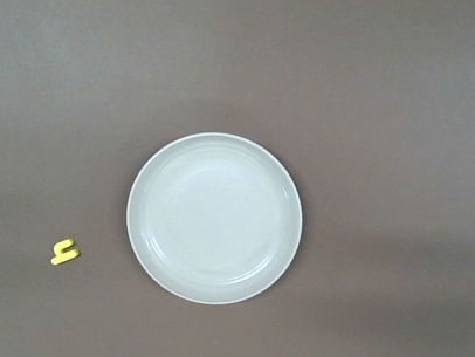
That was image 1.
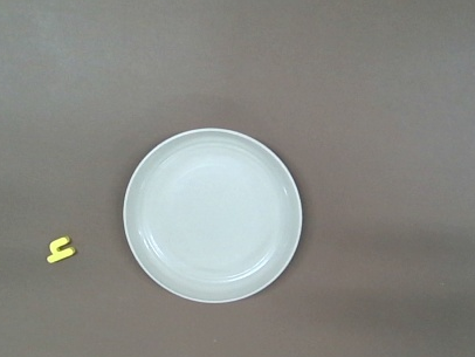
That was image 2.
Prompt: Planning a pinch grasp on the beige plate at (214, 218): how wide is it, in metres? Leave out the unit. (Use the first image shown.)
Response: 0.200

